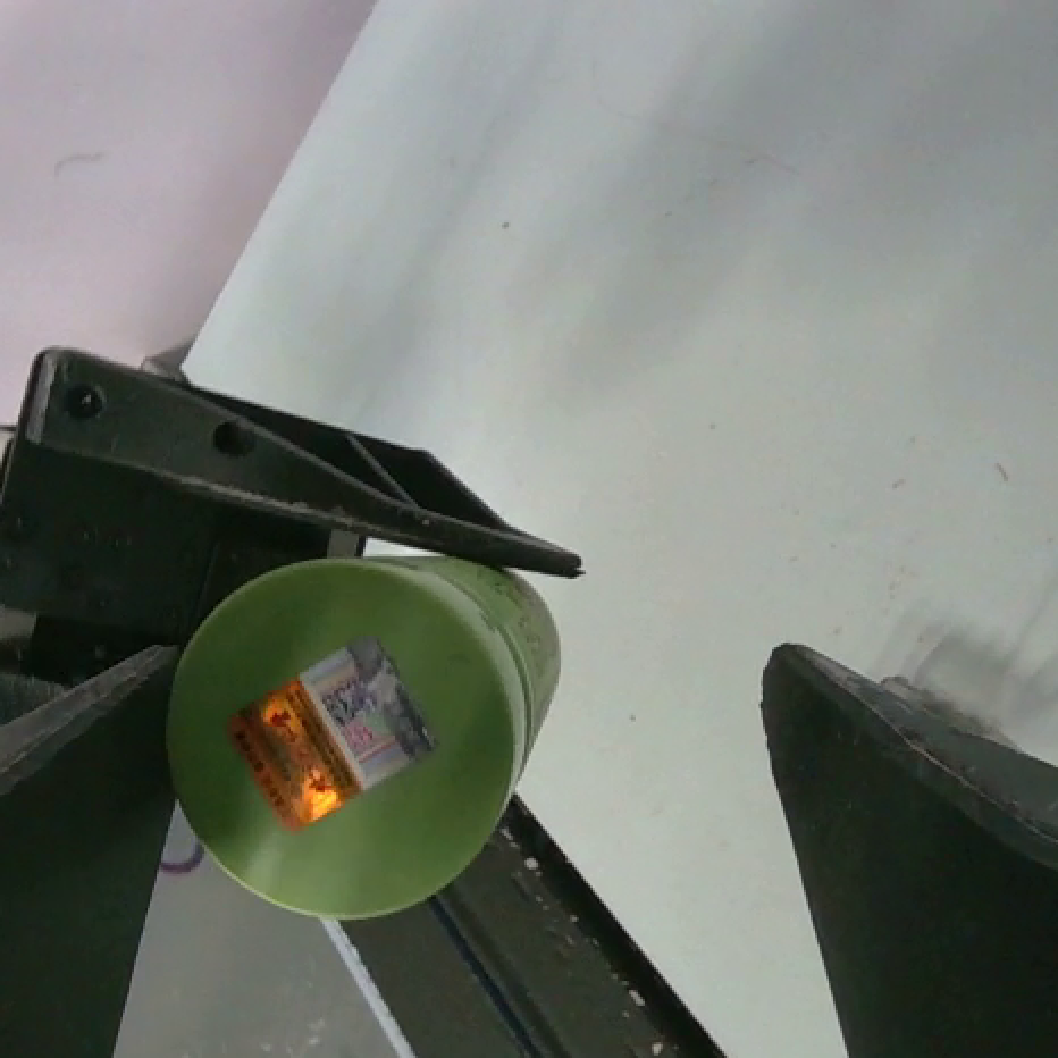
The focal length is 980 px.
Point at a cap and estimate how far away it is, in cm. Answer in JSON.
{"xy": [475, 682], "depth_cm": 12.9}
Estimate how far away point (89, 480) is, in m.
0.227
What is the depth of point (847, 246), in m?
0.416
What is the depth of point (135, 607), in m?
0.238
